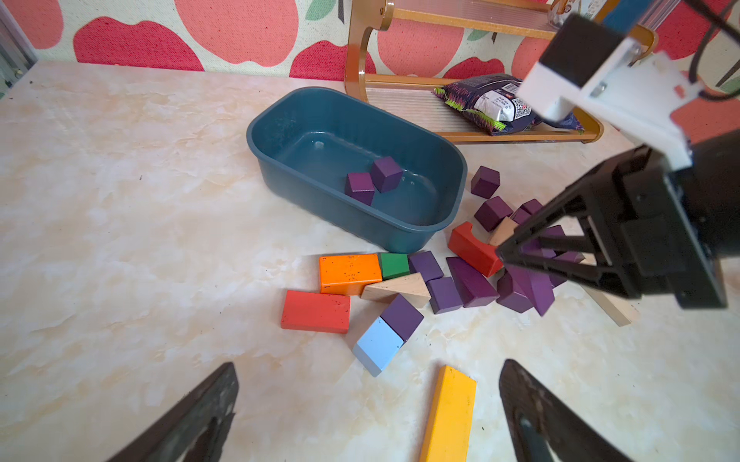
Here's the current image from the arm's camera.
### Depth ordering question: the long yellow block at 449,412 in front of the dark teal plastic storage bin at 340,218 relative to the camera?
Yes

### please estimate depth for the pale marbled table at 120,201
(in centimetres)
Around 28 centimetres

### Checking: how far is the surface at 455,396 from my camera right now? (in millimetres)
Around 216 millimetres

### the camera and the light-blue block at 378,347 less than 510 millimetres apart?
Yes

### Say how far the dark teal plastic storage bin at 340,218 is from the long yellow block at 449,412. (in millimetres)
Around 194 millimetres

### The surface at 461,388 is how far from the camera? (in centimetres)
Around 22 centimetres

